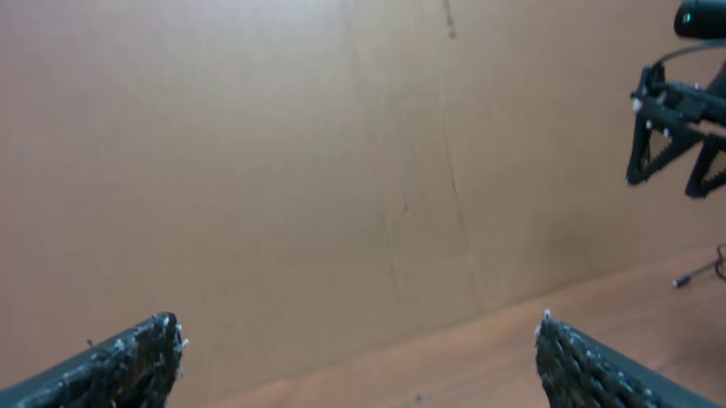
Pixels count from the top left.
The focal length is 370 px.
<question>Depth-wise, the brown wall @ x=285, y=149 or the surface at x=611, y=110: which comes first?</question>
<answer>brown wall @ x=285, y=149</answer>
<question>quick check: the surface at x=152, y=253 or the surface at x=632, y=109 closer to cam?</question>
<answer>surface at x=152, y=253</answer>
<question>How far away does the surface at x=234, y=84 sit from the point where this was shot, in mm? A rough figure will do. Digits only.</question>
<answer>607</answer>
